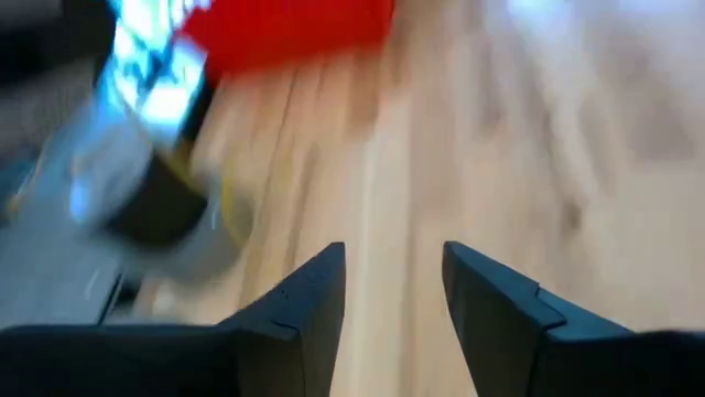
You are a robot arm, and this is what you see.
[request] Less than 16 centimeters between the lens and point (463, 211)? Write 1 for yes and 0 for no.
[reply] 0
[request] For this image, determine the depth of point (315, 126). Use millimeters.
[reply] About 430 millimeters.
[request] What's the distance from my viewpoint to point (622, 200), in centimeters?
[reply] About 26.5 centimeters.
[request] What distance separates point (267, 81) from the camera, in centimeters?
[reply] About 51.6 centimeters.
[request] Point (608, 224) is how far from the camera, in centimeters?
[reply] About 26.0 centimeters.
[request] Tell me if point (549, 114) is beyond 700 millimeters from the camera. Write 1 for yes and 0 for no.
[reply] 0
